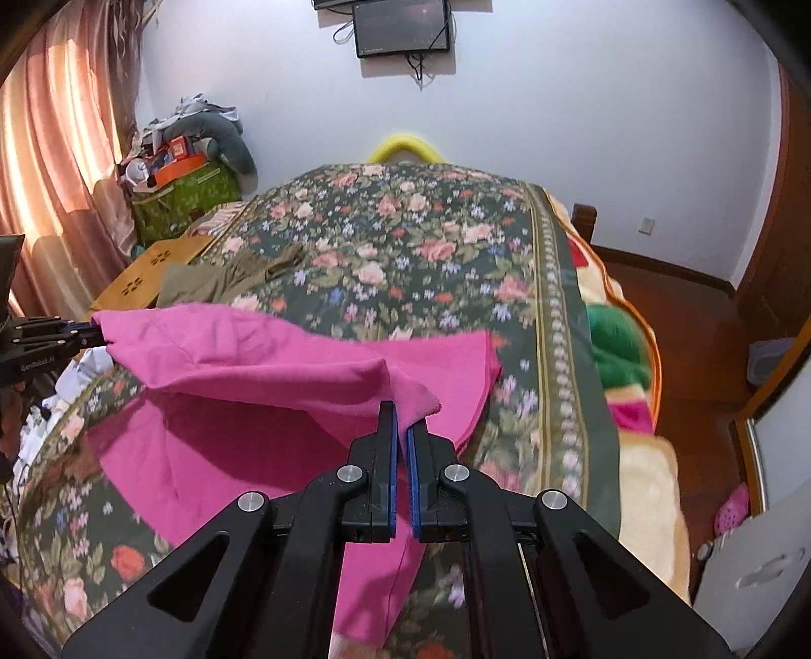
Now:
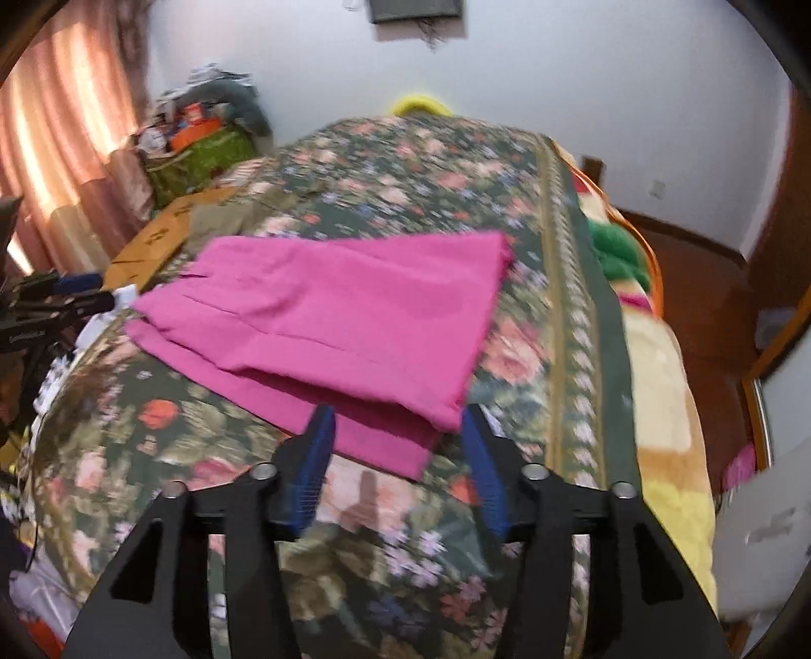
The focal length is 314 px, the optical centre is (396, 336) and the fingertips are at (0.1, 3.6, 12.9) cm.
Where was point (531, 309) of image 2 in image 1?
[518, 451]
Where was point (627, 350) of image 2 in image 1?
[619, 495]
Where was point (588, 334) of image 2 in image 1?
[578, 481]
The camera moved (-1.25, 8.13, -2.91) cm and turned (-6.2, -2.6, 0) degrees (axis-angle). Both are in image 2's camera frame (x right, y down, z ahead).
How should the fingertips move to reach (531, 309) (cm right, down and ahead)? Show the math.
Match in image 1: (518, 451)
Lens distortion: too large to triangulate
Estimated depth ≈ 23.8 cm
Right of the camera ≈ 11.0 cm
Down from the camera ≈ -2.2 cm
Offset = (right, down, depth) - fingertips = (11.0, -2.2, 23.8) - (0.1, 3.6, 12.9) = (10.9, -5.8, 10.9) cm
Between the fingers? no
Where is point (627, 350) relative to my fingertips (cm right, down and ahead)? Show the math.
Match in image 1: (619, 495)
Lens distortion: too large to triangulate
Estimated depth ≈ 18.6 cm
Right of the camera ≈ 17.1 cm
Down from the camera ≈ 1.0 cm
Offset = (right, down, depth) - fingertips = (17.1, 1.0, 18.6) - (0.1, 3.6, 12.9) = (17.0, -2.6, 5.7) cm
Between the fingers? no
